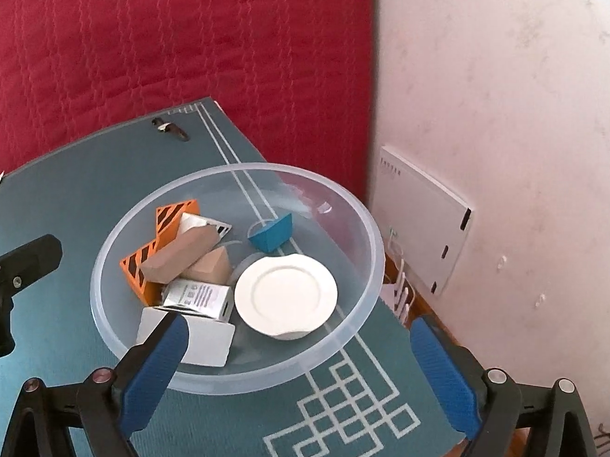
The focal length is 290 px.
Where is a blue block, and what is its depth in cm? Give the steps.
Pixel: (277, 230)
Edge pixels: (256, 247), (292, 221)
Size in the image = √((292 - 256)² + (247 - 221)²) = 44 px
Physical size ≈ 3.7 cm
Depth = focal length × physical size / size in the image = 290 × 3.7 / 44 = 24.4 cm
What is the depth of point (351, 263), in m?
0.22
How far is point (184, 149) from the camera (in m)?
0.41
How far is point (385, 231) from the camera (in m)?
1.00
